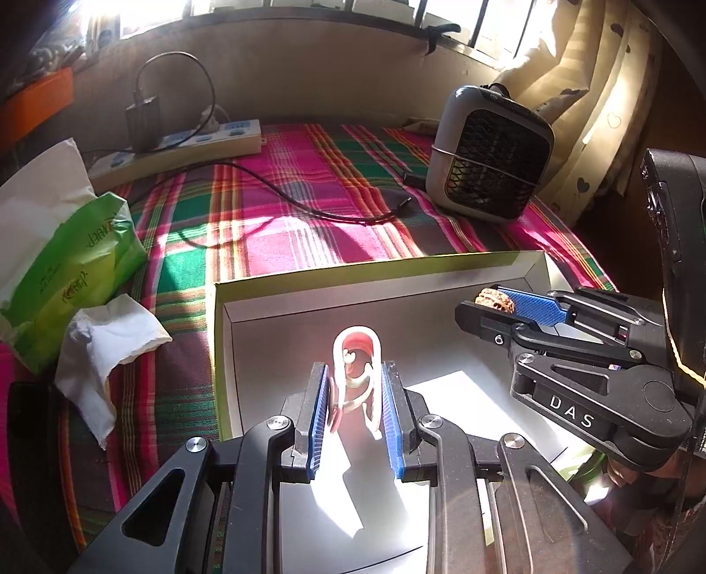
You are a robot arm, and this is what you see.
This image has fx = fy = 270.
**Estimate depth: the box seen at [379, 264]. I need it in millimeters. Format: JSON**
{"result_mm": 141}

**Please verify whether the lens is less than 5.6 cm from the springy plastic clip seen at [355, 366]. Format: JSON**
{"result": false}

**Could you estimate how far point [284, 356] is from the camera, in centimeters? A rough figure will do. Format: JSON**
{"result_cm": 14}

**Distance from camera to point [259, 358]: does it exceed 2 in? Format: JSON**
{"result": true}

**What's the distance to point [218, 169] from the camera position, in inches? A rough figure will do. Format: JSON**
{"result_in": 10}

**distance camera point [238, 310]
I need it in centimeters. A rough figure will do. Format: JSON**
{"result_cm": 13}

